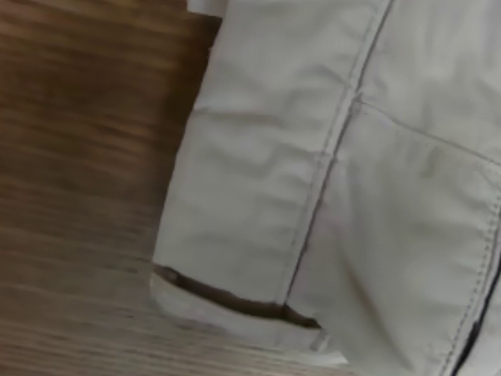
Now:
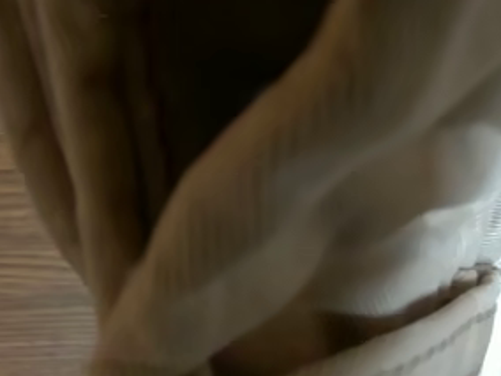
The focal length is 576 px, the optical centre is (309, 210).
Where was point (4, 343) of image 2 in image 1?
[78, 240]
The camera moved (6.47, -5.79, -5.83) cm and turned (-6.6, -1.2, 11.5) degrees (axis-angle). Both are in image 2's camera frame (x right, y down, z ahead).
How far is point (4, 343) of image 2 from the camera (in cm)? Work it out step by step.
Match in image 1: (78, 240)
Lens distortion: small
Without the rotation = (78, 240) rotated by (6.6, 1.2, -11.5) degrees = (97, 218)
Shift in y = 218 − 343 = -125 px
Pixels from centre = 218 − 210 = 8 px
Depth = (focal length × move down − pixels from centre × move ahead) ÷ shift = (576 × (-5.79) − 8 × (-5.83)) ÷ (-125) = (-3335.04 − (-46.64)) ÷ (-125) = -3288.4 ÷ (-125) = 26.3 cm
